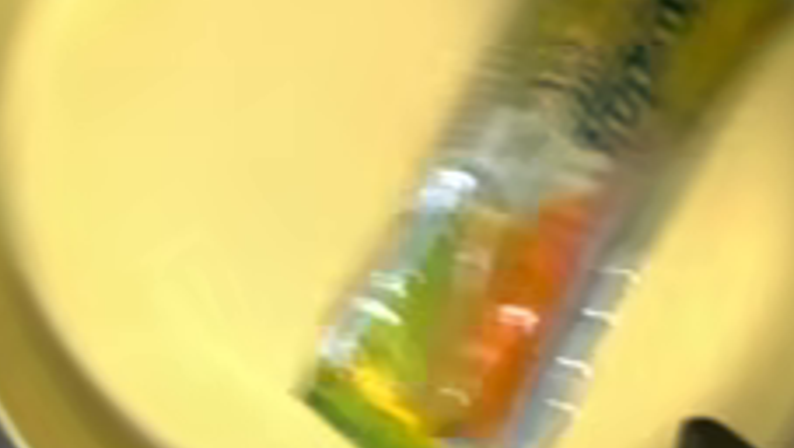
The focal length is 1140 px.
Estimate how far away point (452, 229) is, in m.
0.220
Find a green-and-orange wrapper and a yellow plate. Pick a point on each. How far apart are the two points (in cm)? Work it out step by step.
Green-and-orange wrapper: at (568, 208), depth ~ 21.7 cm
Yellow plate: at (215, 50), depth ~ 24.6 cm
Gap in the image plane ~ 7.6 cm
Depth gap = 24.6 - 21.7 = 2.9 cm
Total distance = sqrt(gap in the image plane**2 + depth gap**2) = sqrt(7.6**2 + 2.9**2) = 8.1 cm
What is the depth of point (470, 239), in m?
0.220
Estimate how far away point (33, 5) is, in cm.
24.7
